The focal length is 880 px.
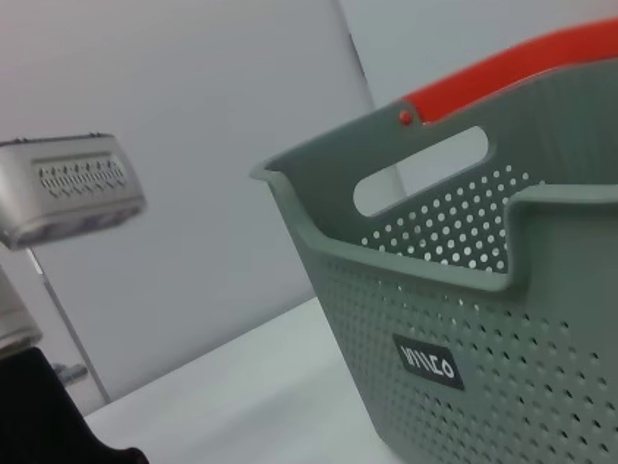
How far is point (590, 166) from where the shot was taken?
622 millimetres

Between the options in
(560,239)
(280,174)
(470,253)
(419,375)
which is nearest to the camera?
(560,239)

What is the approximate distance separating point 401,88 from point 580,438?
0.594 m

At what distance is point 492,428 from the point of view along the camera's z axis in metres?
0.382

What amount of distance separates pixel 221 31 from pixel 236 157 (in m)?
0.122

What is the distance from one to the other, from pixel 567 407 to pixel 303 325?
54.0cm

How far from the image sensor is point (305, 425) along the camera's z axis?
0.649 meters

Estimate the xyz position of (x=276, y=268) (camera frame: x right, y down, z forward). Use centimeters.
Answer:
(-3.4, 3.8, 92.3)

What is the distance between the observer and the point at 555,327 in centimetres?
30.6

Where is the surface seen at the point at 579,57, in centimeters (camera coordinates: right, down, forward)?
(18.4, -11.9, 60.0)

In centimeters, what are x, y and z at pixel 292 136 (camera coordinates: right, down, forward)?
(-1.7, -9.8, 91.7)

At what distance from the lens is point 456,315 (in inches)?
14.34

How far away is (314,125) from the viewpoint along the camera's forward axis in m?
0.926

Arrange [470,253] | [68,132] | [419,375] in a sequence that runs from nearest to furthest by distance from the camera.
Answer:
[419,375] → [470,253] → [68,132]

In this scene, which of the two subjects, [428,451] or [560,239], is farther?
[428,451]

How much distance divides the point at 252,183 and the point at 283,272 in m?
0.098

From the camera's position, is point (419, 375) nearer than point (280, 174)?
Yes

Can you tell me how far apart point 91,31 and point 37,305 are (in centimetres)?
25.7

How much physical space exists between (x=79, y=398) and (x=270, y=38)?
397mm

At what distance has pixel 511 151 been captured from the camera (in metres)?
0.626

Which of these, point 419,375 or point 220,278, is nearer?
point 419,375

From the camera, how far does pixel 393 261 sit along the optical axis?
38.8cm

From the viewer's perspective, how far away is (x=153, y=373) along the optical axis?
0.885 metres
